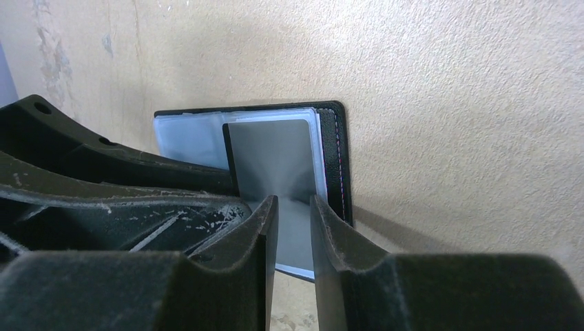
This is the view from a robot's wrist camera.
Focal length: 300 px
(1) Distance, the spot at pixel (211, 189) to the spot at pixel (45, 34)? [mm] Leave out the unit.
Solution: 307
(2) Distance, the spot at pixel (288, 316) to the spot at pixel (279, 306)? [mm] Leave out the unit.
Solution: 9
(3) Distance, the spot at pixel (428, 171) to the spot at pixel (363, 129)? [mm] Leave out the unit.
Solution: 32
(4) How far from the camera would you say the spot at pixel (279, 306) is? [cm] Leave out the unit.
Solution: 21.3
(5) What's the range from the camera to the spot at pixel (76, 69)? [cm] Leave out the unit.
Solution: 29.9
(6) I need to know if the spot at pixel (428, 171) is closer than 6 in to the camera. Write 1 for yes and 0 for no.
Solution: 1
